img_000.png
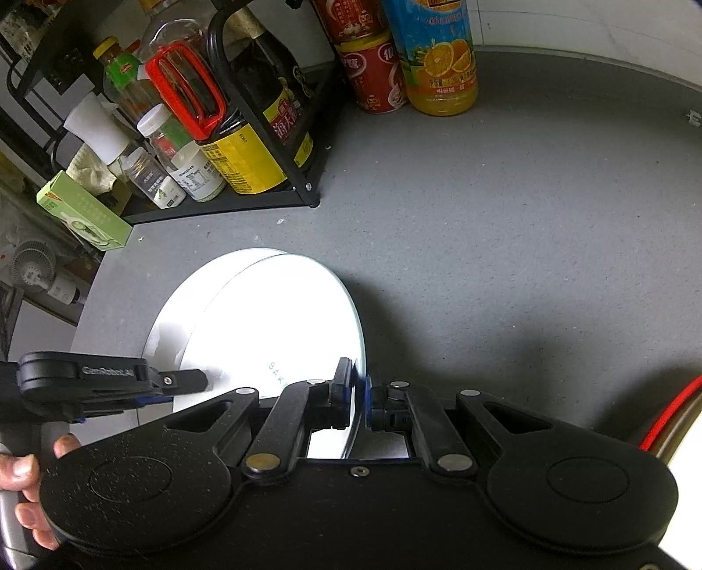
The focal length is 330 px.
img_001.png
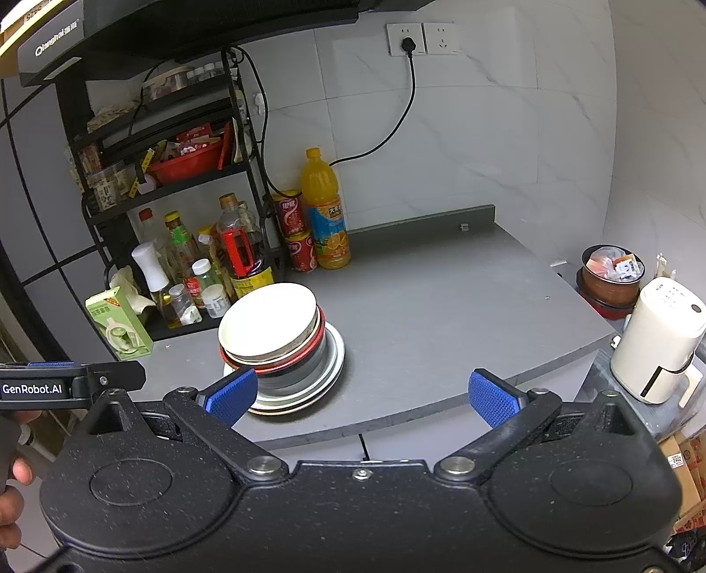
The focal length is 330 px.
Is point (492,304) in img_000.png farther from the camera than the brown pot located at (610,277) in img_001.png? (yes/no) No
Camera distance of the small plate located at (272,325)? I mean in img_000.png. 19.1 cm
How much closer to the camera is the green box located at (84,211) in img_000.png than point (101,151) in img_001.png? 22.7 cm
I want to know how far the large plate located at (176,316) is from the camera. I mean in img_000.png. 21.6 cm
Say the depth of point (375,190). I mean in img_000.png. 27.9 cm
